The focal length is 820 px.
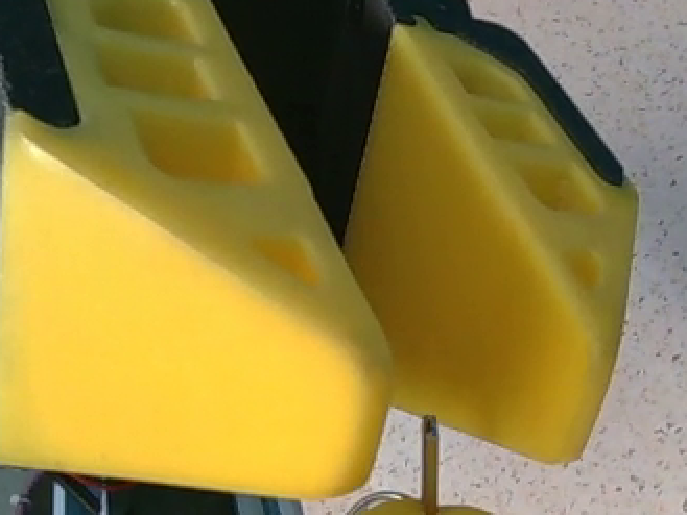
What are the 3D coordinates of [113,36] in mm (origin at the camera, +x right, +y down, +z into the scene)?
(-24, -23, 86)

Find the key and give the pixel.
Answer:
(431, 457)

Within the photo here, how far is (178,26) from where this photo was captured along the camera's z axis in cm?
9.6

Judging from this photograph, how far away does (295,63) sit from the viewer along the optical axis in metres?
0.135

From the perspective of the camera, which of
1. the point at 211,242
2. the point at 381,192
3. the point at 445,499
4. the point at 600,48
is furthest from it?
the point at 600,48

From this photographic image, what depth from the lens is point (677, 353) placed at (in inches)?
12.59

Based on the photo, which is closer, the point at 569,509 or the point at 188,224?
the point at 188,224

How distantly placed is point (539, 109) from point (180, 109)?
2.14 inches

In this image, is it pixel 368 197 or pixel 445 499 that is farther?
pixel 445 499

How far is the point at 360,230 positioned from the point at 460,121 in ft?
0.090

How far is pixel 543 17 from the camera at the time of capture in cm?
50.8

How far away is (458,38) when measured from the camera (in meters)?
0.120

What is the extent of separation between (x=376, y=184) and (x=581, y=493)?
23.4cm

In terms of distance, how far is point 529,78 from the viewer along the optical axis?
4.70 inches

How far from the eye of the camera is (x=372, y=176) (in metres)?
0.120

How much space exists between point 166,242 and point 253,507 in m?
0.361

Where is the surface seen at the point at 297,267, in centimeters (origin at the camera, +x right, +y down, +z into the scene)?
(-0.4, 0.1, 7.2)

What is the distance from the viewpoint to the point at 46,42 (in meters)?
0.080
